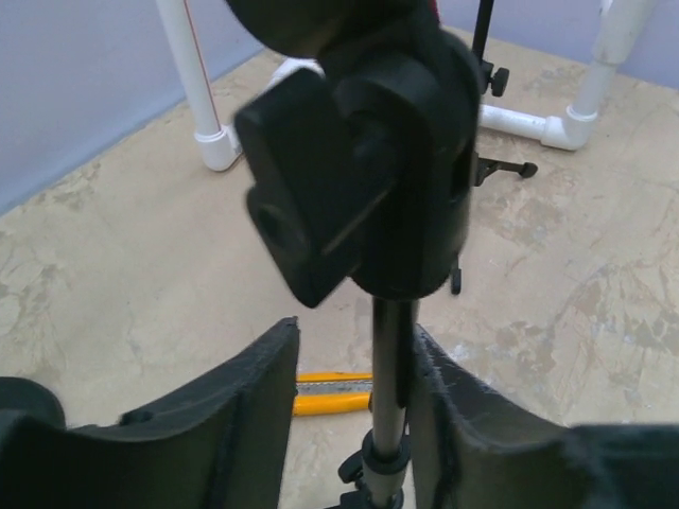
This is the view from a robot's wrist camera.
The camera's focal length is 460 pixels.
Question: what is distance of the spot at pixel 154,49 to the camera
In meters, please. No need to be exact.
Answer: The spot at pixel 154,49 sits about 0.59 meters away.

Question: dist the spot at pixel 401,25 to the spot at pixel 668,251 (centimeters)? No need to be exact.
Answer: Just about 47 centimeters.

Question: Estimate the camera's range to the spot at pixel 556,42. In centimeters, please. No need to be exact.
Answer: Maybe 68 centimeters.

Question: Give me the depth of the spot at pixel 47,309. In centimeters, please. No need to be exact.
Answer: It's 41 centimeters away.

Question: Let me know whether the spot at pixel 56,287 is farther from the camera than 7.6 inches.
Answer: yes

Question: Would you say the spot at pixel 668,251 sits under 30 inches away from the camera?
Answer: yes

